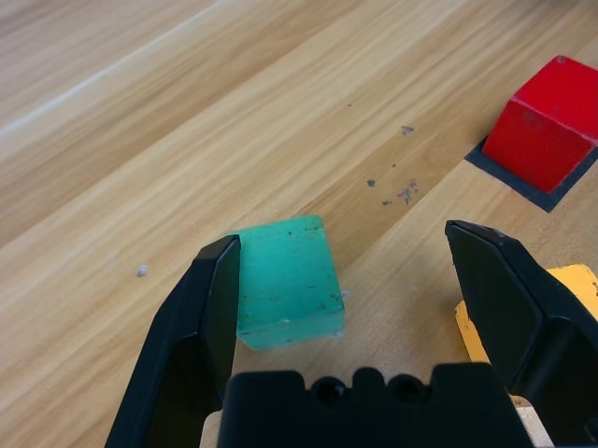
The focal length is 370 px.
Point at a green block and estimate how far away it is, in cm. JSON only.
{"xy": [290, 291], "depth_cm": 12.9}
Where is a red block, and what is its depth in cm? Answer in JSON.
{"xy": [545, 133], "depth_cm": 16.1}
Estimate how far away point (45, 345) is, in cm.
16.8
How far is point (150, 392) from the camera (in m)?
0.07
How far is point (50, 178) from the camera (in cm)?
21.5
